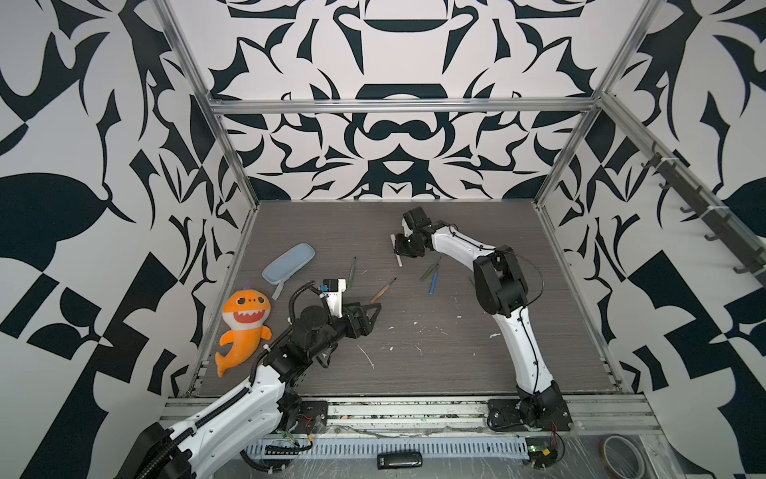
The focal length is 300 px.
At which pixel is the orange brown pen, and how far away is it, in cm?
(385, 287), 98.1 cm
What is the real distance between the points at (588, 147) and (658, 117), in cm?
26.5
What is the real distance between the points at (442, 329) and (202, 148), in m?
0.968
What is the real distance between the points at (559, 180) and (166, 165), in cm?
130.8
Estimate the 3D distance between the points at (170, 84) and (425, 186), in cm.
89.3
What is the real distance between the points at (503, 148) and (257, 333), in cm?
103.2
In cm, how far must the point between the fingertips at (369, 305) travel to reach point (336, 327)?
12.7
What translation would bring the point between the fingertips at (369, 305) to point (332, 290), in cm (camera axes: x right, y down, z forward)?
-8.1, -5.4, -8.6
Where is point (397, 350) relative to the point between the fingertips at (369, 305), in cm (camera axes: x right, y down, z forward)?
7.6, 14.6, 7.0
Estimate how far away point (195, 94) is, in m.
0.921
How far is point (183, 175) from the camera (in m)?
0.867
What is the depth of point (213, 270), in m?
0.978
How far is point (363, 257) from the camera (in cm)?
105.7
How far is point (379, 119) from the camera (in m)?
1.023
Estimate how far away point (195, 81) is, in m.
0.891
